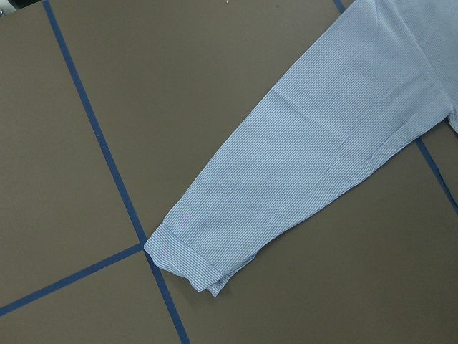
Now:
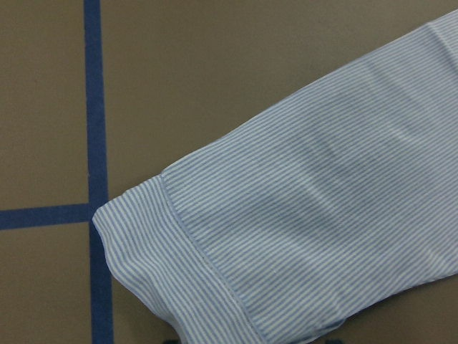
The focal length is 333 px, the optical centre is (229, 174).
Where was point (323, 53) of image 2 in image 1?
[219, 131]
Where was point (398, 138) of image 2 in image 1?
[266, 163]
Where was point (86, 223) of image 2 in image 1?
[142, 250]
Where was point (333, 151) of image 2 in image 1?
[234, 183]
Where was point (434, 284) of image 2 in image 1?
[297, 227]
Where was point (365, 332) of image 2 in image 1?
[266, 257]
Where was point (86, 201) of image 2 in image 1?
[139, 242]
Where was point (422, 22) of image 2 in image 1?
[271, 85]
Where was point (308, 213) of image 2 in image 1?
[229, 216]
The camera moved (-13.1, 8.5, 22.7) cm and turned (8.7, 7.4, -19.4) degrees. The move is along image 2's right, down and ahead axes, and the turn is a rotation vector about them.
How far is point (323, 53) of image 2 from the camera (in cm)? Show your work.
In image 1: (219, 131)
Lens distortion: small
With the camera's turn undone = (219, 131) rotated by (-8.7, -7.4, 19.4) degrees = (183, 173)
Disparity in x = 183 - 323 = -140 px
Pixels from centre = 183 - 229 = -46 px
Depth = (focal length * move right - pixels from centre * move ahead) / disparity = (333 * (-13.1) - (-46) * 22.7) / (-140) = (-4362.3 - (-1044.2)) / (-140) = -3318.1 / (-140) = 23.7 cm
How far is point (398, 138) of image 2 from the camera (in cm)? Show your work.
In image 1: (266, 163)
Lens distortion: small
With the camera's turn undone = (266, 163) rotated by (-8.7, -7.4, 19.4) degrees = (217, 219)
Disparity in x = 217 - 398 = -181 px
Pixels from centre = 217 - 229 = -12 px
Depth = (focal length * move right - pixels from centre * move ahead) / disparity = (333 * (-13.1) - (-12) * 22.7) / (-181) = (-4362.3 - (-272.4)) / (-181) = -4089.9 / (-181) = 22.6 cm
